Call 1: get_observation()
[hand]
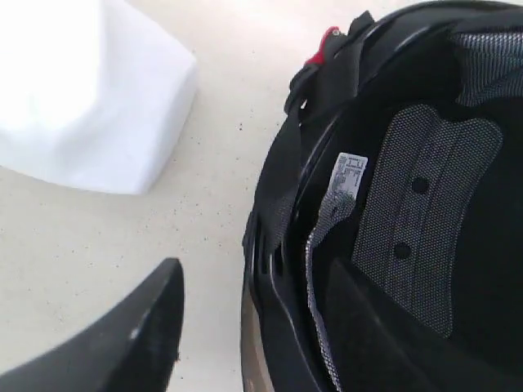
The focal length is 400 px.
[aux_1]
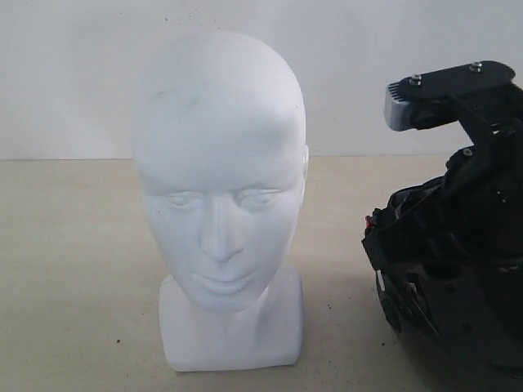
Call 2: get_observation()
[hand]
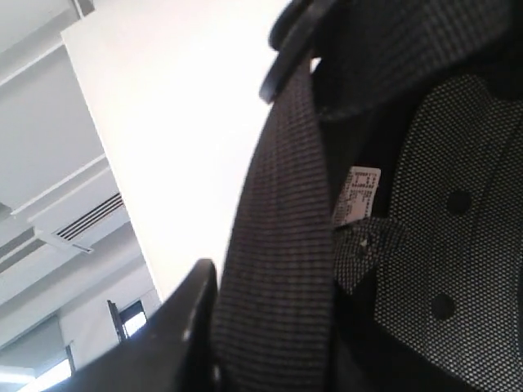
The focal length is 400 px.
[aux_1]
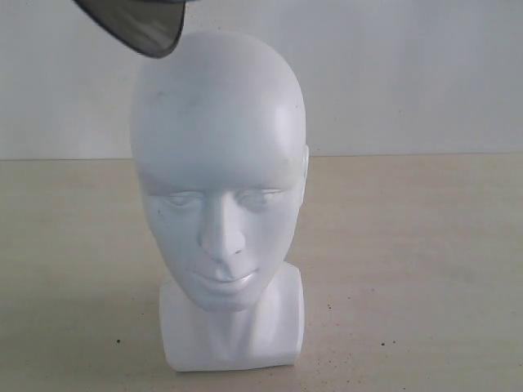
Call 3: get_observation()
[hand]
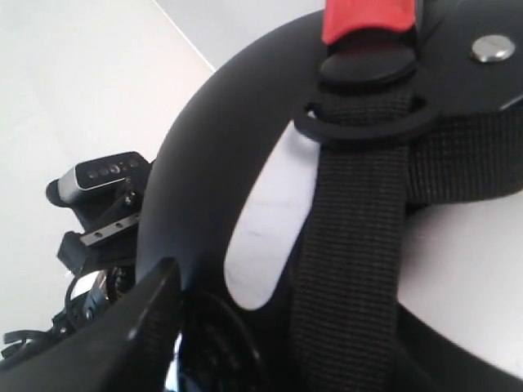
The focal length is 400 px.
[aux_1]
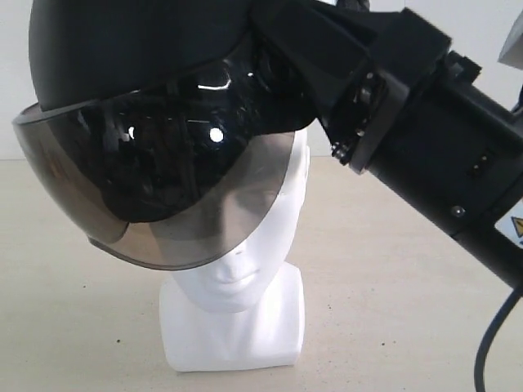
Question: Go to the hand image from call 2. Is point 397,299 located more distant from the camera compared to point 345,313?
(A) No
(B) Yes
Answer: B

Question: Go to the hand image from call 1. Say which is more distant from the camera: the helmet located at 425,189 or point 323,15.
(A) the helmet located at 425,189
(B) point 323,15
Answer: B

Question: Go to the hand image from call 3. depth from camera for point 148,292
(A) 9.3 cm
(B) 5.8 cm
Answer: A

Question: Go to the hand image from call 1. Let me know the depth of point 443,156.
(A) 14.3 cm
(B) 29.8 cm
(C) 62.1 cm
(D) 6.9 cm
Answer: B

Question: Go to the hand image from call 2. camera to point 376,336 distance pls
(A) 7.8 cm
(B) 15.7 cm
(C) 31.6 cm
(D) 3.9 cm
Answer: A

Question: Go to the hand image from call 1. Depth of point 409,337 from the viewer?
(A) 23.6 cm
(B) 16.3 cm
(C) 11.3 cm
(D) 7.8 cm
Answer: D

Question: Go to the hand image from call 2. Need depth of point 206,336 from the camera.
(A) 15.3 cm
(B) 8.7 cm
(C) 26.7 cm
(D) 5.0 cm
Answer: B

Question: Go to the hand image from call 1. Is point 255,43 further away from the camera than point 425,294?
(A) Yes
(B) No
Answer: A

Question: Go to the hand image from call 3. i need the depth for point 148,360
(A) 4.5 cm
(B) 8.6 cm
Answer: B

